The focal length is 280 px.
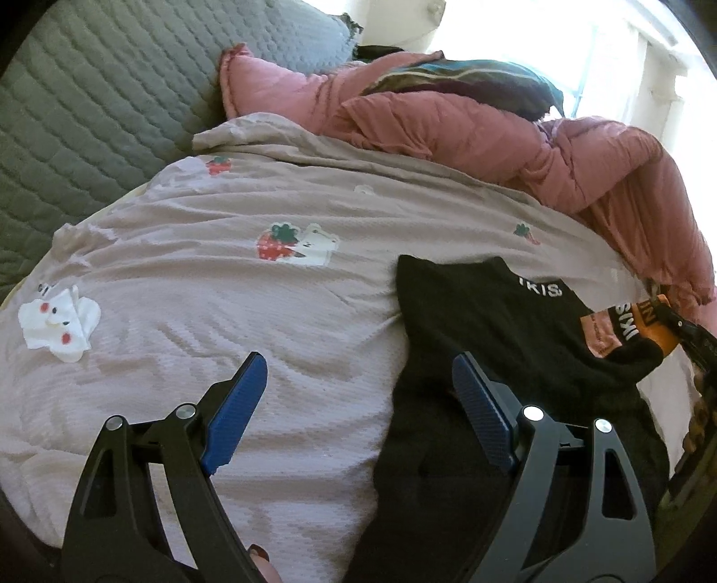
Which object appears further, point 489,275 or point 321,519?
point 489,275

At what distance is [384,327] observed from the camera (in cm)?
25.1

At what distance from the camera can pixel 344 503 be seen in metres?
0.129

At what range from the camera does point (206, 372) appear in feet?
0.595

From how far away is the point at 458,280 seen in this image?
12.16 inches

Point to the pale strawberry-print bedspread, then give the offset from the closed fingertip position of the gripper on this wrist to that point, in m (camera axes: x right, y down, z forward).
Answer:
(223, 278), offset (-0.135, -0.042, 0.125)

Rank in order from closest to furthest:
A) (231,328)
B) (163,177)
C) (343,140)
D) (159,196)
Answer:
(231,328), (159,196), (163,177), (343,140)

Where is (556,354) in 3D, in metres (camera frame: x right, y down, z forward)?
(0.225, 0.078, 0.248)

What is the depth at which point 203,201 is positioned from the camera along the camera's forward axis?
0.323 meters

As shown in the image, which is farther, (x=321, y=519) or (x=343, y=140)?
(x=343, y=140)

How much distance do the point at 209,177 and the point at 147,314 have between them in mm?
276

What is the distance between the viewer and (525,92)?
0.453m

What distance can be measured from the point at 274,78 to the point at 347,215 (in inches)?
19.02

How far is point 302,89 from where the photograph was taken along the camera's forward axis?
21.80 inches

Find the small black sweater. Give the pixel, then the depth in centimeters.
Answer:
[484, 323], 26.5 centimeters

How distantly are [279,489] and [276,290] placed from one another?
181 millimetres

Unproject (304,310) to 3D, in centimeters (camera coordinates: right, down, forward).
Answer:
(-4.8, 2.3, 24.8)

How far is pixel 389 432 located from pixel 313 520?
8.2 centimetres

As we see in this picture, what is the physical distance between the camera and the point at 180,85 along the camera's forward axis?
0.384m
